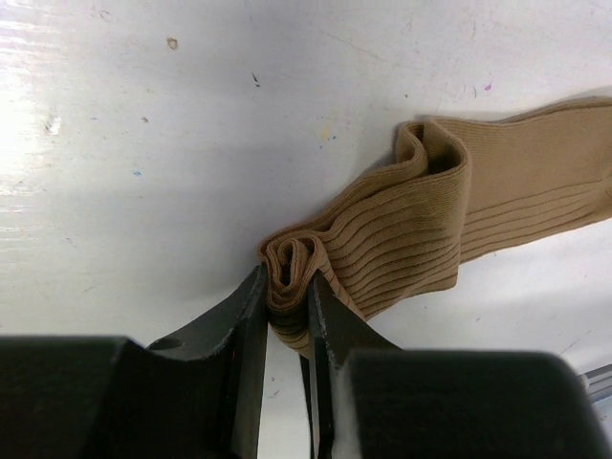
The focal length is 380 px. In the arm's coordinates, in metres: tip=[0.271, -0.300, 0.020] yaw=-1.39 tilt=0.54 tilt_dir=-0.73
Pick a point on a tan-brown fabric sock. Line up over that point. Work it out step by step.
Tan-brown fabric sock: pixel (483, 182)
Going straight down, the gripper lands at: (289, 276)
Offset right in the picture ≈ 0.098 m
Offset up in the picture ≈ 0.022 m
Picture right, in the arm's axes = (cos(yaw), sin(yaw)) = (cos(-1.39), sin(-1.39)) = (0.180, -0.984)
Picture up, in the arm's axes = (-sin(yaw), cos(yaw)) = (0.984, 0.180)
Move = offset right · picture right + offset up · picture up = 0.098 · (0.180, -0.984) + 0.022 · (0.984, 0.180) = (0.039, -0.092) m
New position = tip + move = (0.271, -0.300) + (0.039, -0.092) = (0.310, -0.392) m
Distance to move = √(0.039² + (-0.092)²) = 0.100 m
Lined up before the move (within 0.02 m)? 0.100 ≥ 0.02, so no
